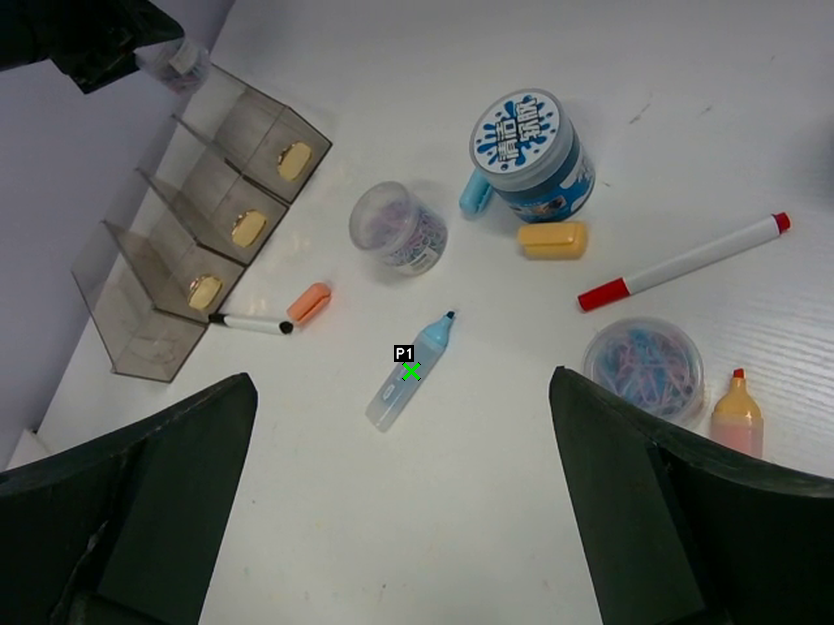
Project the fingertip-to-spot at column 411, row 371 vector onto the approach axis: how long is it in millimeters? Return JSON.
{"value_mm": 133}
